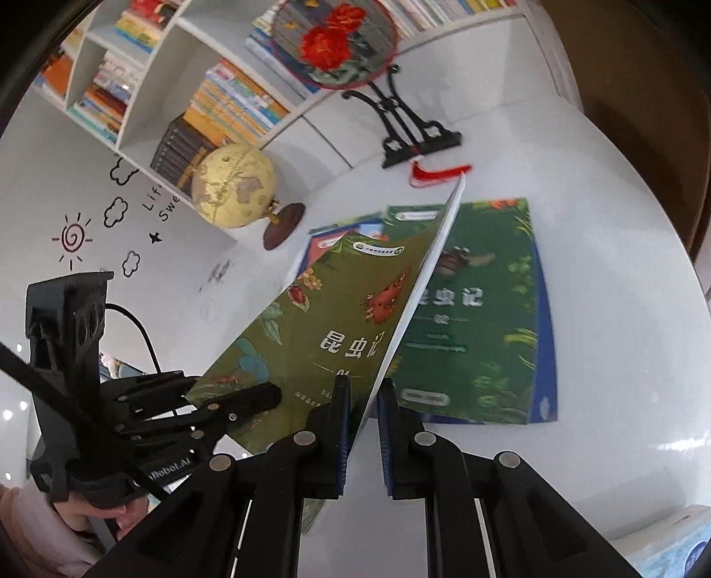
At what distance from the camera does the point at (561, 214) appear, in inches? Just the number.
8
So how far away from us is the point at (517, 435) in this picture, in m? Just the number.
0.16
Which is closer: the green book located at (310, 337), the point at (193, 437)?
point at (193, 437)
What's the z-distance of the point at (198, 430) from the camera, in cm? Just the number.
11
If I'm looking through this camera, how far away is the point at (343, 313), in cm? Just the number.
18
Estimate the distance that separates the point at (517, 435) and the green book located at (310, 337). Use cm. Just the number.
17
